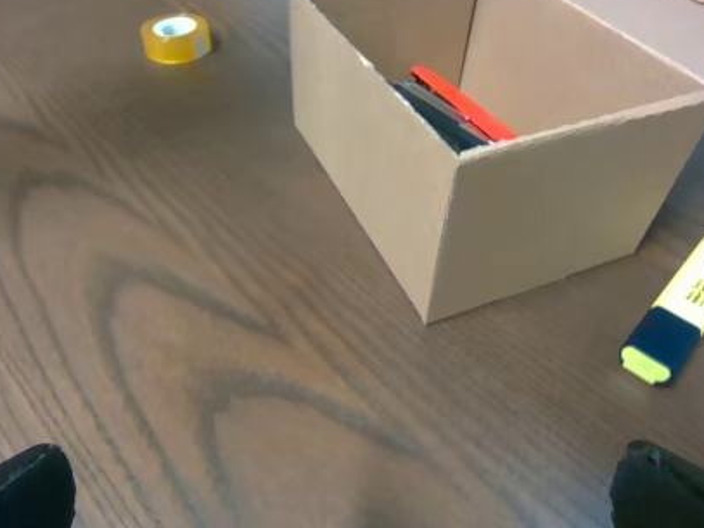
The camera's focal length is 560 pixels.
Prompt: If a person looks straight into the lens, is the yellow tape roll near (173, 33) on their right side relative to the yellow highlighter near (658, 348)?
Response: yes

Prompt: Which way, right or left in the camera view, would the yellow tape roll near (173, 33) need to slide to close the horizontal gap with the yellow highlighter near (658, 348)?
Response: right

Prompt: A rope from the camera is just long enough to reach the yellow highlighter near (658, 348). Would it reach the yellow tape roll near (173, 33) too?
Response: no

